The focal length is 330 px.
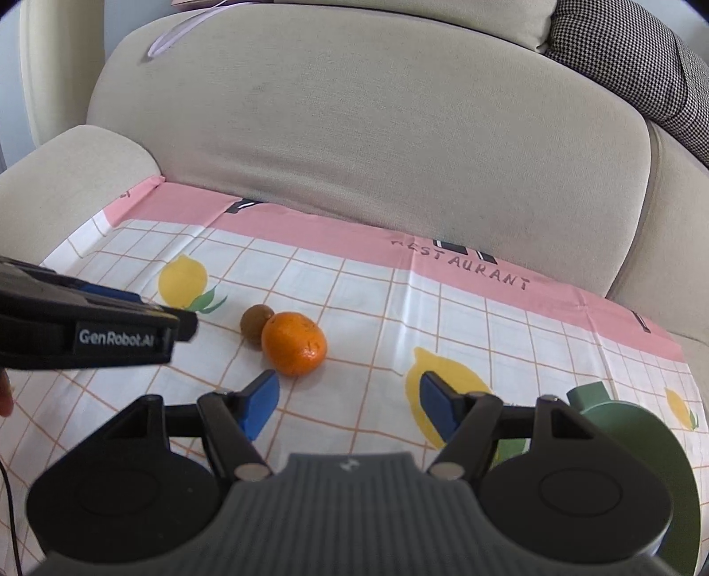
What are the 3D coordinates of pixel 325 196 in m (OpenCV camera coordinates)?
(-0.033, -0.133, 0.424)

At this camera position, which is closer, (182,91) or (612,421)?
(612,421)

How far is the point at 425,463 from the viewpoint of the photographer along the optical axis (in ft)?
0.640

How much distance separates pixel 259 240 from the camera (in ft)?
1.114

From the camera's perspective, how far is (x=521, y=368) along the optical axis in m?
0.261

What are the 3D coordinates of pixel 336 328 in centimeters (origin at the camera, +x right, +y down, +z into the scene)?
(-1.1, 2.4, 26.5)

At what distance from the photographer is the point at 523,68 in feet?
1.028

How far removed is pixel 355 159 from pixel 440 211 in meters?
0.126

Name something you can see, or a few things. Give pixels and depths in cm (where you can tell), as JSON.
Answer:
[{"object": "lemon-print cloth", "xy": [377, 301], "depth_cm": 29.0}, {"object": "green bowl", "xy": [643, 434]}, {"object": "orange", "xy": [294, 344], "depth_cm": 20.8}, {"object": "kiwi", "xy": [256, 322], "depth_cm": 23.6}]

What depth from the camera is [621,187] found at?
33.2 centimetres

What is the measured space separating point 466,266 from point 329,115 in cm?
25.3

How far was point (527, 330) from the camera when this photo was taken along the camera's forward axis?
0.296 m

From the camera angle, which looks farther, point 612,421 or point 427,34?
point 427,34

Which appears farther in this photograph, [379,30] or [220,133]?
[220,133]

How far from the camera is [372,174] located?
1.314 feet

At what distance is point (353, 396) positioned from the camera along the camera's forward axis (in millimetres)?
224

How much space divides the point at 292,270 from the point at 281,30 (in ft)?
1.143

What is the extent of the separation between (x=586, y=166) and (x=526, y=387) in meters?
0.316
